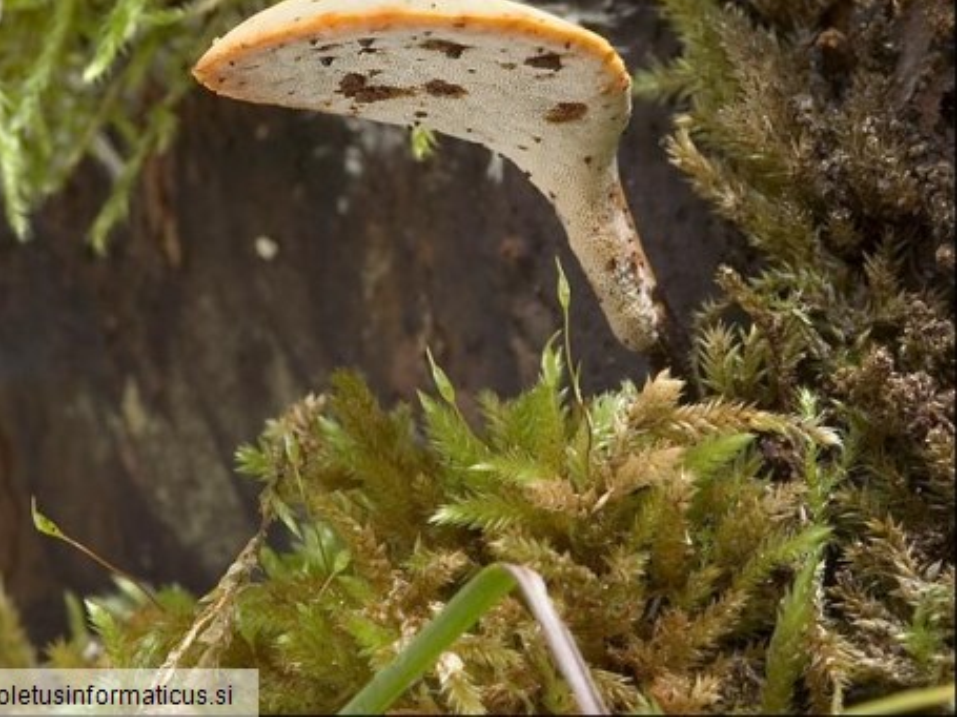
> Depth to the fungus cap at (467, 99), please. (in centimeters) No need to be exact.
14 centimeters
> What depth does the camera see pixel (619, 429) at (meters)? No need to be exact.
0.14 meters
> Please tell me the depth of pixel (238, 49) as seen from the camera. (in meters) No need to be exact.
0.13 meters
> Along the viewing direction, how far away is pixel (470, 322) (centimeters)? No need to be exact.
18 centimeters
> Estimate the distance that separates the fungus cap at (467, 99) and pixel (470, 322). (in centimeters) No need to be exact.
4 centimeters
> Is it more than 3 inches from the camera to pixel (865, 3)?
yes
